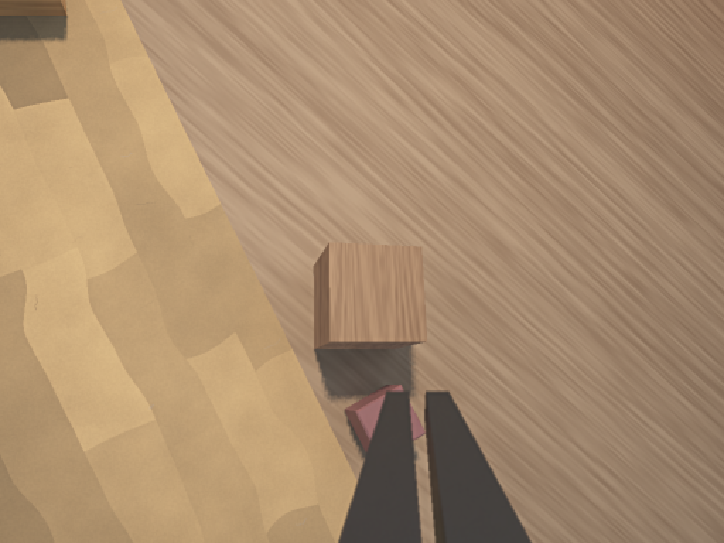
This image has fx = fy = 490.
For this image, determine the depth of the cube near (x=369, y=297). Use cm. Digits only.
21.9
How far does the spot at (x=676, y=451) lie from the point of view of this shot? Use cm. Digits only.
29.3
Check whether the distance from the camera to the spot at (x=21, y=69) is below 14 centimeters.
No
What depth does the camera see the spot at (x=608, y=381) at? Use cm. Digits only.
29.2
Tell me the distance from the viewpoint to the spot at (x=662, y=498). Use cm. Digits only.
28.3
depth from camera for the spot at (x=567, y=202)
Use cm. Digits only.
31.4
